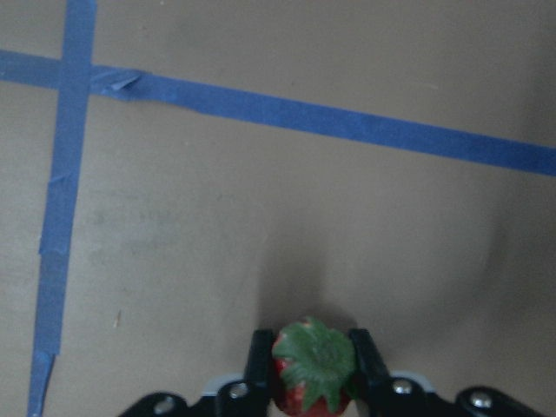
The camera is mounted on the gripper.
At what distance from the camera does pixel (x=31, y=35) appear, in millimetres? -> 133mm
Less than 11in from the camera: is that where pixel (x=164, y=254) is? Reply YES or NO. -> YES
